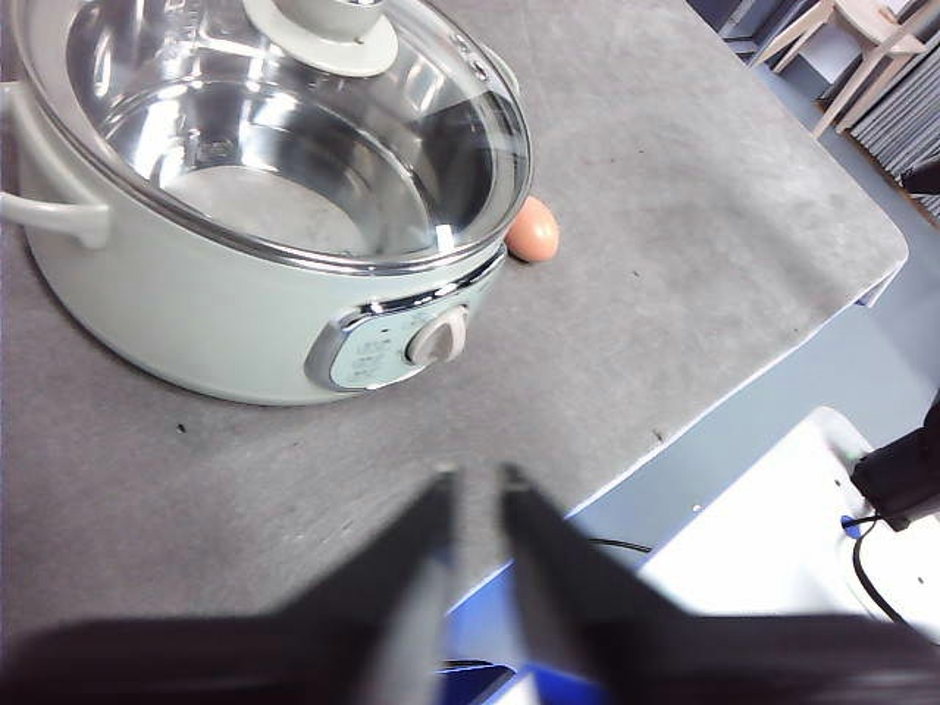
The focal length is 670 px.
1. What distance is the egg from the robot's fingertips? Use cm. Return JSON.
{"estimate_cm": 40.5}
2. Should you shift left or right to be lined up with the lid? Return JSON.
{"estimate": "left"}
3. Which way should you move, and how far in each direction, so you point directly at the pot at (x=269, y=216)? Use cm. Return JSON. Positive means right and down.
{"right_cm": -13.5, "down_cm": -0.4}
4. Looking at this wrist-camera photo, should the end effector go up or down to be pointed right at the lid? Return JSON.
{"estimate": "up"}
